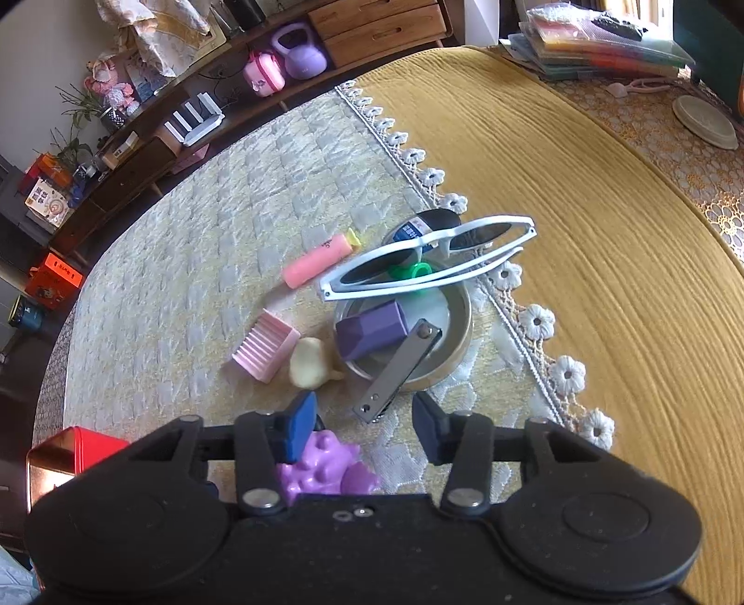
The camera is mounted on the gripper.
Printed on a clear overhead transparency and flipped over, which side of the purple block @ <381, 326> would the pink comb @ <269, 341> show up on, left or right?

right

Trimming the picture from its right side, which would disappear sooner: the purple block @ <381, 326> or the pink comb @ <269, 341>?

the purple block

